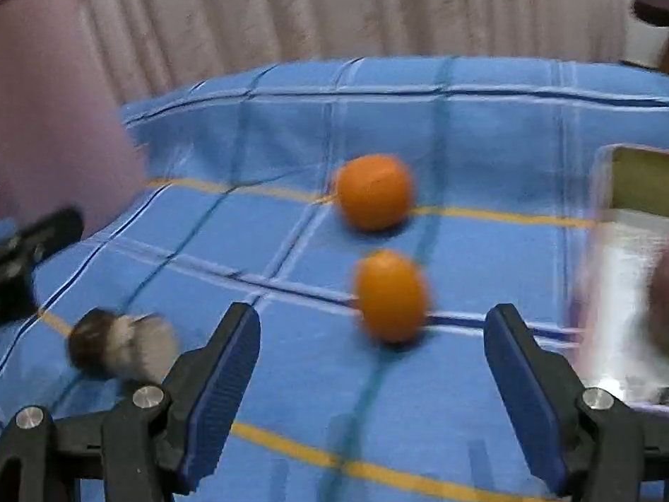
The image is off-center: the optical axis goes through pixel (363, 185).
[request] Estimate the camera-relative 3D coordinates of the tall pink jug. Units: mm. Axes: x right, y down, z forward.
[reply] -251, -68, 248
